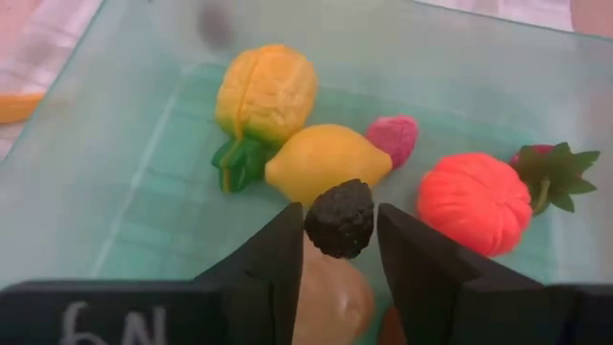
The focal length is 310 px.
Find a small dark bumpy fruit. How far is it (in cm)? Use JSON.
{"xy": [339, 218], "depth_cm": 10.3}
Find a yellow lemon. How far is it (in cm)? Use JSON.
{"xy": [328, 163], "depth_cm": 14.5}
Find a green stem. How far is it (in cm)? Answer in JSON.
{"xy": [543, 195], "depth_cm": 15.2}
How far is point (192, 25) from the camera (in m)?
0.173
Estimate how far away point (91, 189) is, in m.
0.158
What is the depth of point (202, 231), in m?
0.167
